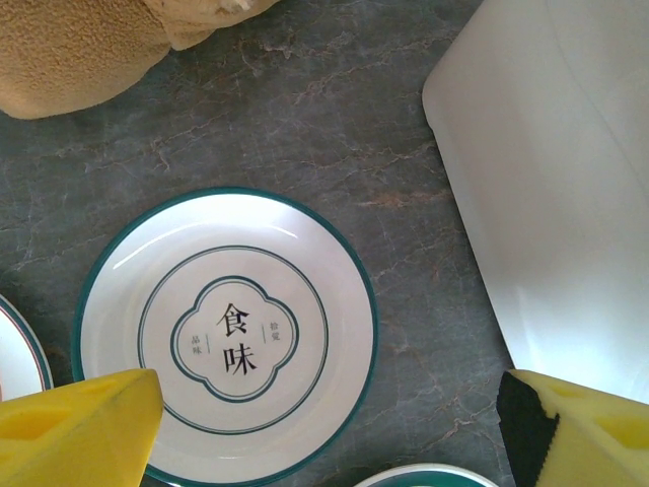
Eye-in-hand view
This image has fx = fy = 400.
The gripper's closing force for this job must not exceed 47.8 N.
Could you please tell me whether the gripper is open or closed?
It is open.
Which object, point x=200, y=362 or point x=408, y=43, has more distance to the camera?
point x=408, y=43
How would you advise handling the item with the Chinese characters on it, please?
Please grip it gently by the rim and keep it level so it doesn't slip or get scratched.
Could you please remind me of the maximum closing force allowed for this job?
The closing force must not exceed 47.8 N.
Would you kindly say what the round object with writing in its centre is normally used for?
Serving food.
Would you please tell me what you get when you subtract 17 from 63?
Subtracting 17 from 63 gives 46.
